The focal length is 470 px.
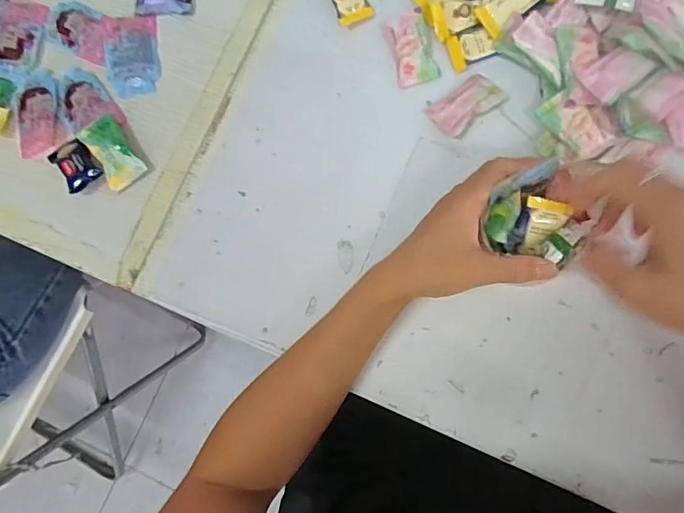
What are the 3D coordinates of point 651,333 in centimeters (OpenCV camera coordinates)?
(25.2, 6.3, 34.9)

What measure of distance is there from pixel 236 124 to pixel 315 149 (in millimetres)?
83

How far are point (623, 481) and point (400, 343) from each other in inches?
8.11

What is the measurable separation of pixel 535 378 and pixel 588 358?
4.7 centimetres

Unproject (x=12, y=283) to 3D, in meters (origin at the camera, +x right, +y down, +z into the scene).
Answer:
(-0.482, 0.045, 0.748)

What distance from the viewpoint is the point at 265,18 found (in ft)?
1.622

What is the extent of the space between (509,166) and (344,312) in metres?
0.163

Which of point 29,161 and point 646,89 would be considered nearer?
point 646,89

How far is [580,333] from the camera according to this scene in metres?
0.360

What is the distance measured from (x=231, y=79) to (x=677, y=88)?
39.6cm

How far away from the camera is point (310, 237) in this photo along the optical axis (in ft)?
1.413

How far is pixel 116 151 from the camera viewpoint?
1.556 ft

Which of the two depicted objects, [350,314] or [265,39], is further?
[265,39]

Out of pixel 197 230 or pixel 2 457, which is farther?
pixel 2 457

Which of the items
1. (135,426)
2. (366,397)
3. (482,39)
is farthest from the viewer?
(135,426)

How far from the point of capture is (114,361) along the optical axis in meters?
1.331

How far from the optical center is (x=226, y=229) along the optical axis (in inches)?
17.67

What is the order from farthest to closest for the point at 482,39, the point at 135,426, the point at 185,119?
the point at 135,426
the point at 185,119
the point at 482,39

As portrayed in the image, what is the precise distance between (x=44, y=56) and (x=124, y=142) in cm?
14.9

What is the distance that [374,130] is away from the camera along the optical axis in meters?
0.443

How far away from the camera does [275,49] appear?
0.483 metres

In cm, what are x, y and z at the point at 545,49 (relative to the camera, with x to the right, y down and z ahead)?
(17.2, -17.2, 39.5)

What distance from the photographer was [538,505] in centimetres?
41.0
